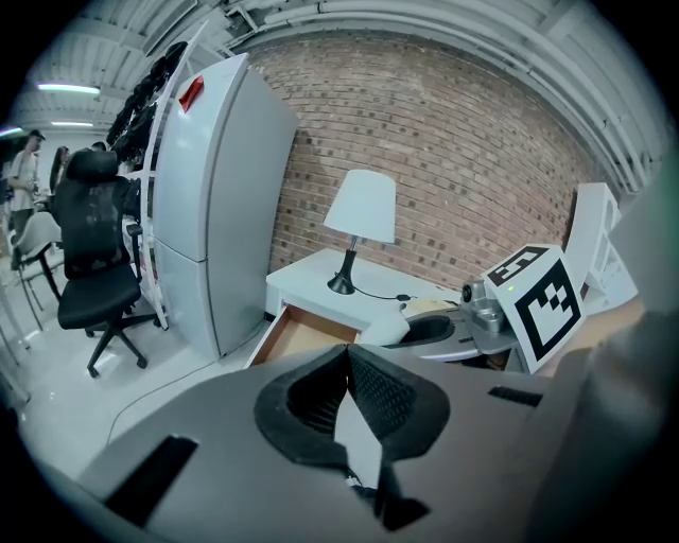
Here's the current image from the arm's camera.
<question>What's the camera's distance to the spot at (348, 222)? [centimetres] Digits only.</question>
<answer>38.8</answer>
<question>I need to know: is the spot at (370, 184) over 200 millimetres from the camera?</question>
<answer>yes</answer>
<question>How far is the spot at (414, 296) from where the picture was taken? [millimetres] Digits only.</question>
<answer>674</answer>
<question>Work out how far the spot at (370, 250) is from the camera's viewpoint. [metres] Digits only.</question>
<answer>0.989</answer>
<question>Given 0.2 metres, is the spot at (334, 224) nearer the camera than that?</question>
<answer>no</answer>
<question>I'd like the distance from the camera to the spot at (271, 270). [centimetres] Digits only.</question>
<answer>118.6</answer>
